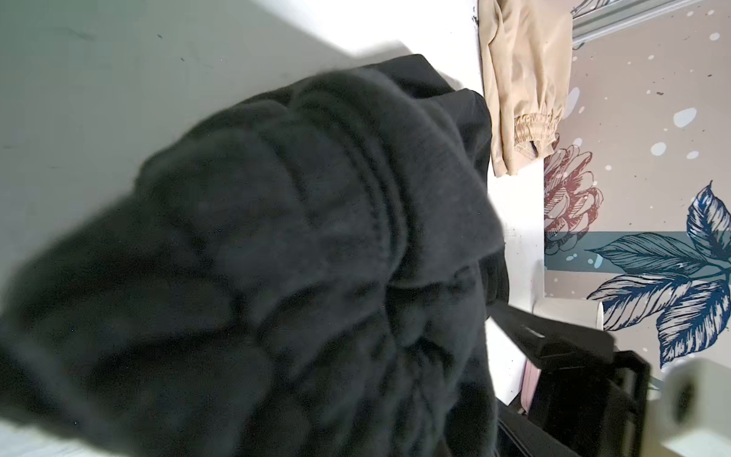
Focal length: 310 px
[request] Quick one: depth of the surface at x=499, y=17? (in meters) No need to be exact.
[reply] Roughly 0.42 m from the viewpoint.
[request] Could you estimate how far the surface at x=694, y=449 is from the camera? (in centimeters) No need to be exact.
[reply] Depth: 12 cm.
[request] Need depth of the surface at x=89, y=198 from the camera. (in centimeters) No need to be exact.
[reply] 15 cm from the camera.
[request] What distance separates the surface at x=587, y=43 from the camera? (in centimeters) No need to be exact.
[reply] 65 cm.
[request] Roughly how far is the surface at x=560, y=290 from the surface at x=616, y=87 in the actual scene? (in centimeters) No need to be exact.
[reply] Roughly 43 cm.
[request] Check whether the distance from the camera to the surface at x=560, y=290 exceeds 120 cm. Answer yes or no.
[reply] no
